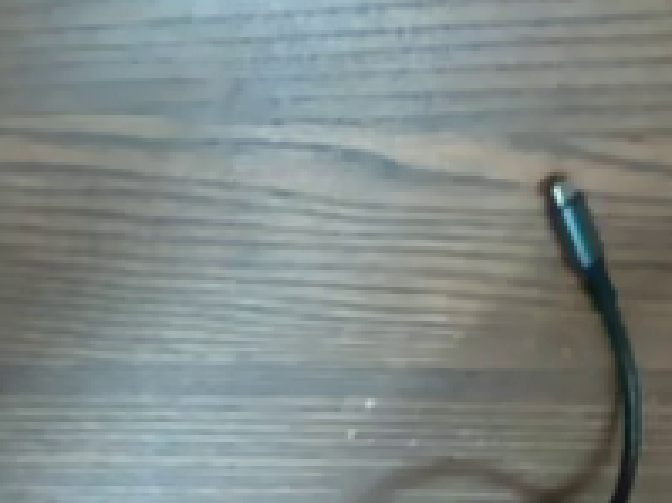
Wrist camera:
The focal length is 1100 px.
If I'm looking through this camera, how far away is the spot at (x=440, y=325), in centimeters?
Looks like 34.7 centimeters.

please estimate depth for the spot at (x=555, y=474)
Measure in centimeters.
The spot at (x=555, y=474) sits about 36.8 centimeters away.

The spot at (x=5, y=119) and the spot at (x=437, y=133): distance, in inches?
It comes to 5.0 inches.

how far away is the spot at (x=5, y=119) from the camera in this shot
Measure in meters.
That's 0.302 meters.

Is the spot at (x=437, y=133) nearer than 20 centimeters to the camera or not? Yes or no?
no

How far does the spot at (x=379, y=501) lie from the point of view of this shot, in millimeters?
Somewhere near 355 millimeters.

